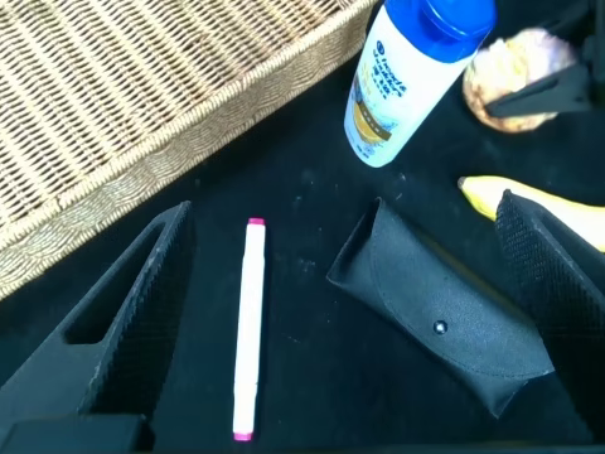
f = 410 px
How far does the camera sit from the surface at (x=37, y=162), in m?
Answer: It's about 0.302 metres away.
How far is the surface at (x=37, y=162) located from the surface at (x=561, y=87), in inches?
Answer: approx 14.7 inches
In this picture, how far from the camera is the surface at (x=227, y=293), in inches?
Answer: 11.9 inches.
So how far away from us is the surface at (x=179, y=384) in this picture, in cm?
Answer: 28.7 centimetres from the camera.
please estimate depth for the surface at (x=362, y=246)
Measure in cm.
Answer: Looks like 29.2 centimetres.
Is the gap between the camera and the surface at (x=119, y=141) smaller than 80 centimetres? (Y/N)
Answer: Y.
